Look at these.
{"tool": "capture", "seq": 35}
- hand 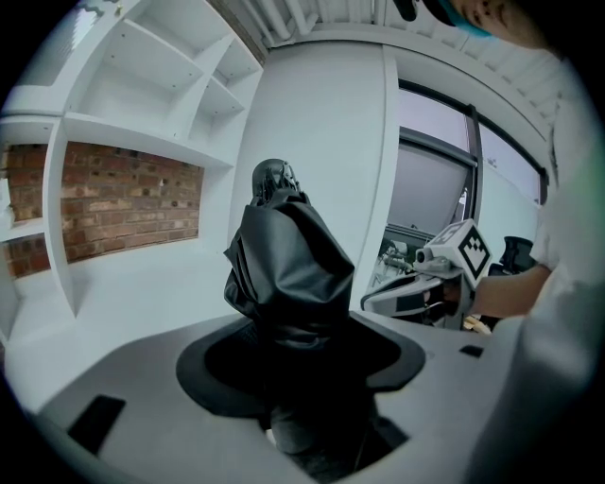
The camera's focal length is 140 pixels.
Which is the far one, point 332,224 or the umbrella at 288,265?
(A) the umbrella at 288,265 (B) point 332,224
B

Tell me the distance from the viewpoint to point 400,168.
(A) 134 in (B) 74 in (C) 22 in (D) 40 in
D

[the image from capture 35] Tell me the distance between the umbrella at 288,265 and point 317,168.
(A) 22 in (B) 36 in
B

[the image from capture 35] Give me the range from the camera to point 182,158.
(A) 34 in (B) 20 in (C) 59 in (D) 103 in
B

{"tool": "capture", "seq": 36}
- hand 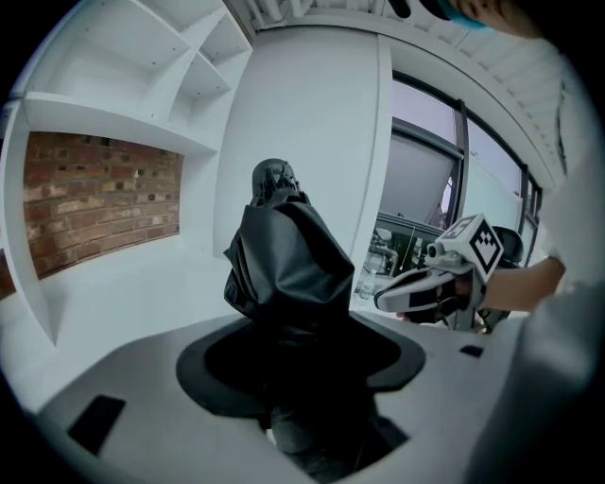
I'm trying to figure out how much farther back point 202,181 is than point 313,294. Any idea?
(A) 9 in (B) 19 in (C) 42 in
B

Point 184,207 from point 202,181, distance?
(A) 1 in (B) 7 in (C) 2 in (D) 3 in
B

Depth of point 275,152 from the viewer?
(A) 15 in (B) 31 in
B

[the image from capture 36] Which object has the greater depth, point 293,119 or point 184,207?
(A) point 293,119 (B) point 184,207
A

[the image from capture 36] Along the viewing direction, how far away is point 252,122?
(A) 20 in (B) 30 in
B

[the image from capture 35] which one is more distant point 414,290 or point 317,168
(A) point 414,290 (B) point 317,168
B

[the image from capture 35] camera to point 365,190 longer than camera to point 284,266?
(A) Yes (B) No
A

